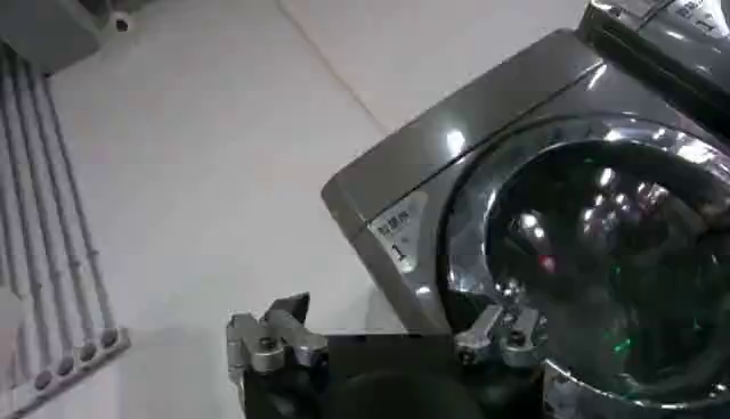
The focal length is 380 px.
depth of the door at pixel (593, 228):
681 mm
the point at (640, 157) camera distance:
654 mm
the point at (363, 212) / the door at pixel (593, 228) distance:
421 mm
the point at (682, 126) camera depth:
727 mm
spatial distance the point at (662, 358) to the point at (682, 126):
444 mm
